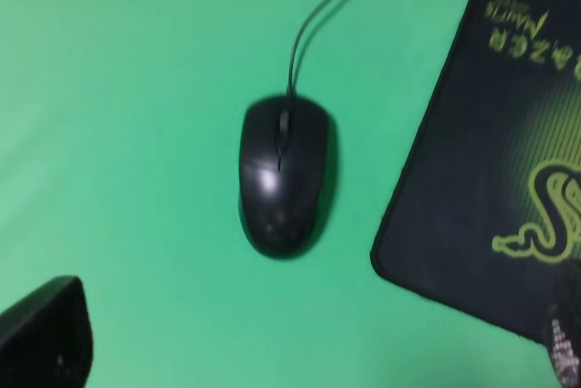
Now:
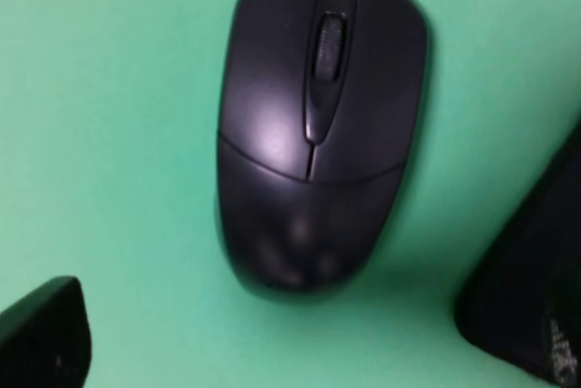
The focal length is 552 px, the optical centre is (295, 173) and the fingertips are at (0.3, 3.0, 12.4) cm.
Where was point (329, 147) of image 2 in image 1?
[287, 158]
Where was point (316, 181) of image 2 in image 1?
[283, 171]
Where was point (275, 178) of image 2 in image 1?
[264, 172]
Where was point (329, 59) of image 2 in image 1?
[284, 126]
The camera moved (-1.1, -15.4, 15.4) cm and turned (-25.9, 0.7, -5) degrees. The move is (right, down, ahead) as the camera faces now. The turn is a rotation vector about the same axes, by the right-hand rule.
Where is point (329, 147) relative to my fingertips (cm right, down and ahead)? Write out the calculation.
Match in image 1: (287, 158)
Lens distortion: small
Without the rotation = (287, 158) rotated by (25.9, -0.7, 5) degrees = (292, -115)
Parallax in y = -115 - 147 = -262 px
Pixels from centre = -115 - 173 = -288 px
Depth = (focal length × move down - pixels from centre × move ahead) / parallax = (552 × (-15.4) - (-288) × 15.4) / (-262) = (-8500.8 - (-4435.2)) / (-262) = -4065.6 / (-262) = 15.5 cm
Right of the camera = (x - centre x) × depth / focal length = (329 - 295) × 15.5 / 552 = 1.0 cm
Down from the camera = (y - centre y) × depth / focal length = (147 - 173) × 15.5 / 552 = -0.7 cm
Offset = (right, down, depth) - fingertips = (1.0, -0.7, 15.5) - (0.3, 3.0, 12.4) = (0.7, -3.7, 3.1) cm
Between the fingers? no
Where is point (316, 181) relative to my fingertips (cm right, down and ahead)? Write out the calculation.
Match in image 1: (283, 171)
Lens distortion: small
Without the rotation = (283, 171) rotated by (25.9, -0.7, 5) degrees = (287, -99)
Parallax in y = -99 - 181 = -280 px
Pixels from centre = -99 - 173 = -272 px
Depth = (focal length × move down - pixels from centre × move ahead) / parallax = (552 × (-15.4) - (-272) × 15.4) / (-280) = (-8500.8 - (-4188.8)) / (-280) = -4312 / (-280) = 15.4 cm
Right of the camera = (x - centre x) × depth / focal length = (316 - 295) × 15.4 / 552 = 0.6 cm
Down from the camera = (y - centre y) × depth / focal length = (181 - 173) × 15.4 / 552 = 0.2 cm
Offset = (right, down, depth) - fingertips = (0.6, 0.2, 15.4) - (0.3, 3.0, 12.4) = (0.3, -2.8, 3.0) cm
Between the fingers? no
